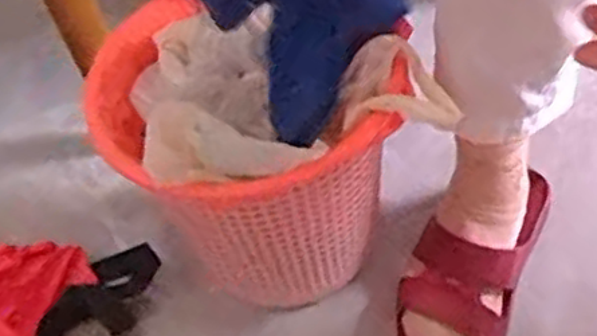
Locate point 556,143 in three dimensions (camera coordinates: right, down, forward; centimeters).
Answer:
(27.9, -2.7, 88.0)

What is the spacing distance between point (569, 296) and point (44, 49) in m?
0.714

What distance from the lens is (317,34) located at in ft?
2.150

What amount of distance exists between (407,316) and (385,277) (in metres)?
0.058

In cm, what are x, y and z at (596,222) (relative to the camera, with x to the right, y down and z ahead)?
(30.8, 5.6, 84.0)

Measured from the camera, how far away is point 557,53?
0.642m

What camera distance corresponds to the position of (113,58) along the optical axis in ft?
2.370

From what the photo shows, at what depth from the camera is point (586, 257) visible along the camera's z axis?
32.24 inches

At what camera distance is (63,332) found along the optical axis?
0.810 metres

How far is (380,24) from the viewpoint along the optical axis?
0.673 metres

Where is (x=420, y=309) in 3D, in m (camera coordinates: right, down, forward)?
(0.112, 0.128, 0.760)

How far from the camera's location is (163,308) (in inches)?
32.18

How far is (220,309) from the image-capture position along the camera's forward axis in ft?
2.668

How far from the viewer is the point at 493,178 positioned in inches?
28.89

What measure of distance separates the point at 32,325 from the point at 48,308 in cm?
2.2

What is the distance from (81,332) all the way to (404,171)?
1.184 ft
